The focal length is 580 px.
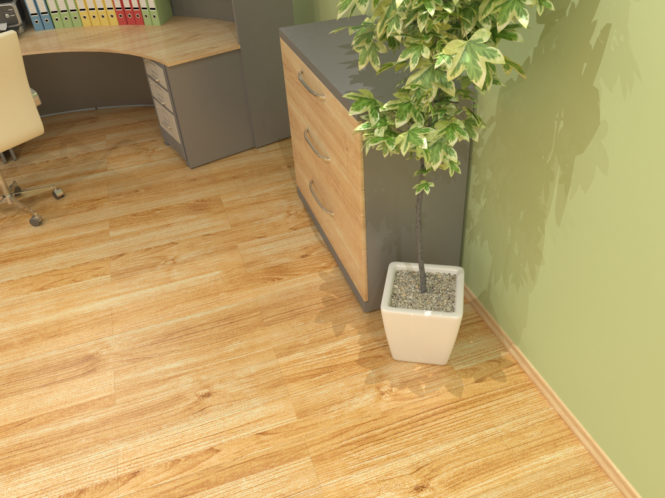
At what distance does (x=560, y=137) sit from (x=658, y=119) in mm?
373

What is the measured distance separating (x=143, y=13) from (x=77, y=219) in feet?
5.24

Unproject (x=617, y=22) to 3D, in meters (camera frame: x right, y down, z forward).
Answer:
(0.71, -0.56, 1.43)

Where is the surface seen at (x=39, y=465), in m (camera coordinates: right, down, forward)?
(-1.05, 0.78, 2.07)

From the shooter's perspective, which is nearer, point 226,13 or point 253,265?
point 253,265

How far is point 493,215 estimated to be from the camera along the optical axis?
2.24 metres

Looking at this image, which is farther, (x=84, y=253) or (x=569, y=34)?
(x=84, y=253)

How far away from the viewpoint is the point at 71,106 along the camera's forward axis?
4688mm

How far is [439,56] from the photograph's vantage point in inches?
56.4

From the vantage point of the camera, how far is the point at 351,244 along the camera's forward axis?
2520mm

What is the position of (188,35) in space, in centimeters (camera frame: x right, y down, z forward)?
(-94, -140, 377)

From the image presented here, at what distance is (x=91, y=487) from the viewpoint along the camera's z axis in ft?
6.52

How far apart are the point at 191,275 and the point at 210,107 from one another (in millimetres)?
1281

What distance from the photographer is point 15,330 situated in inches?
104

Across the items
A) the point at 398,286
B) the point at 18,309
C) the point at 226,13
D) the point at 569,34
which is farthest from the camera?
the point at 226,13

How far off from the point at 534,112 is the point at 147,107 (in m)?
3.63

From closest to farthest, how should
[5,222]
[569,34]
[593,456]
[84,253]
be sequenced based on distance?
[569,34] → [593,456] → [84,253] → [5,222]

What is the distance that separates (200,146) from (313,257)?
4.31 feet

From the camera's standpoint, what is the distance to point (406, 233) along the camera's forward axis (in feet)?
7.88

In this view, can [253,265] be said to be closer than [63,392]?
No

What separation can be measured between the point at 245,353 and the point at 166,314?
0.48 m

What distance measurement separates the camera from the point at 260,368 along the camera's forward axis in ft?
7.78

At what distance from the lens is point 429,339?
7.24 feet
